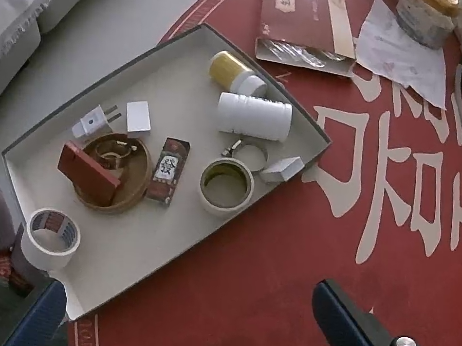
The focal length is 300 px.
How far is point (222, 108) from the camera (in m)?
0.271
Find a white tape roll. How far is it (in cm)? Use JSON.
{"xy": [53, 239], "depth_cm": 28.9}
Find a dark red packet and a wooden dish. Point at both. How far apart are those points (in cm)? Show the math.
Dark red packet: at (169, 171), depth ~ 28.5 cm
Wooden dish: at (124, 173), depth ~ 28.4 cm
Difference in the image plane ~ 4.3 cm
Depth difference = 28.5 - 28.4 = 0.1 cm
Total distance = sqrt(difference in the image plane**2 + depth difference**2) = sqrt(4.3**2 + 0.1**2) = 4.3 cm
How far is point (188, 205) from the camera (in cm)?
28.4
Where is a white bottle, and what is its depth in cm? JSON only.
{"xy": [254, 115], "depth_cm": 26.6}
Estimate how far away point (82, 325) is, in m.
0.263
